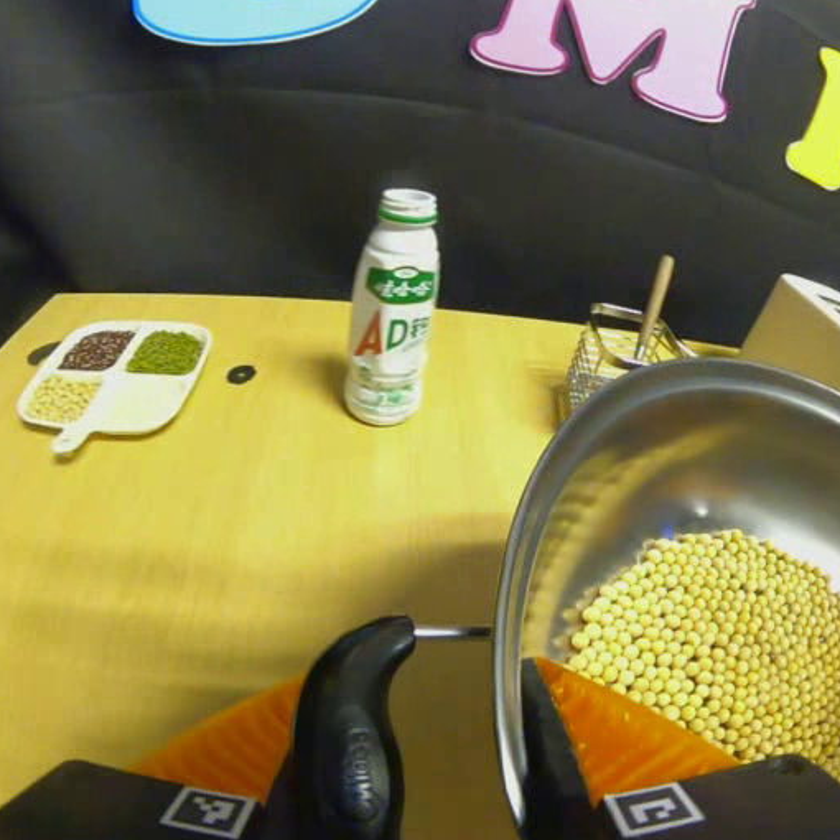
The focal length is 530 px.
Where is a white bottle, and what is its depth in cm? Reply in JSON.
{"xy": [394, 303], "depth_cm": 35.7}
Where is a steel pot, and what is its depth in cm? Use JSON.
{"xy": [695, 470], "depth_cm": 22.3}
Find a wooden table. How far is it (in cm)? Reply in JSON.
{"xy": [117, 569], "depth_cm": 28.8}
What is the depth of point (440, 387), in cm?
49.5
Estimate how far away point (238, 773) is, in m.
0.076
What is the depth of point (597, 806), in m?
0.066
